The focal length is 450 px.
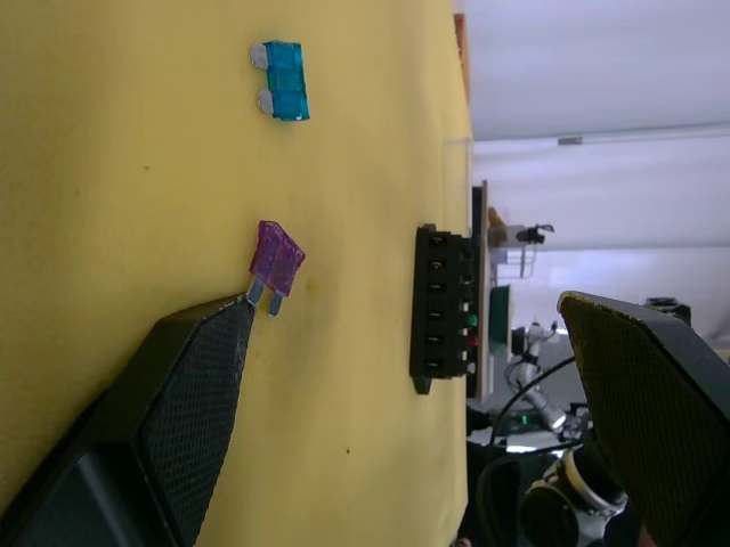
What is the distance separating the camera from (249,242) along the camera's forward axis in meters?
0.10

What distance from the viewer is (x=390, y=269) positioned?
23.0cm

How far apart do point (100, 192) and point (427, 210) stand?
0.28 meters

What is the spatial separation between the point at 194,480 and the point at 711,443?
0.239 feet

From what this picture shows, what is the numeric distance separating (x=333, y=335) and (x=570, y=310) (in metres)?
0.08

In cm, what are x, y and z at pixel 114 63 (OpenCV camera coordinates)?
(-4.0, -3.3, 7.0)

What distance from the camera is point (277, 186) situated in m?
0.12

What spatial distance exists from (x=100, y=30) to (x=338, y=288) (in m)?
0.10

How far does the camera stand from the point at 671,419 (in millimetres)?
64

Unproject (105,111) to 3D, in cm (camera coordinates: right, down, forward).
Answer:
(-4.0, -2.5, 6.9)

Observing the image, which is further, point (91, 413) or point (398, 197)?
point (398, 197)

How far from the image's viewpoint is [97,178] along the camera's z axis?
0.07 meters

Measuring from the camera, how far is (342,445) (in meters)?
0.16

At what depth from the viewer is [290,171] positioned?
0.12 meters

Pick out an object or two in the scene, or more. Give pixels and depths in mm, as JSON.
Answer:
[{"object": "purple fuse", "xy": [276, 256], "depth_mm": 112}]

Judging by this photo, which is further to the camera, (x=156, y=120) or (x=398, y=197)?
(x=398, y=197)

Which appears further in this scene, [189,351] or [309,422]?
[309,422]

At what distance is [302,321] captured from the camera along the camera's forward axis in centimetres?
13.1
